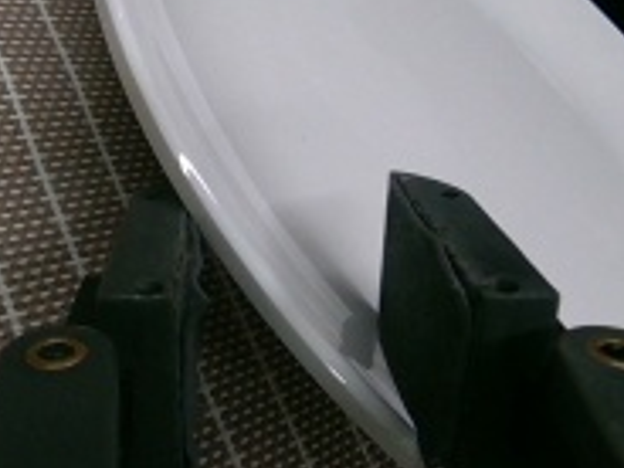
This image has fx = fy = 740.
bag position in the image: Bag not found.
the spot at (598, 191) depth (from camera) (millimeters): 210
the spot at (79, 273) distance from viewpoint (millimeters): 109
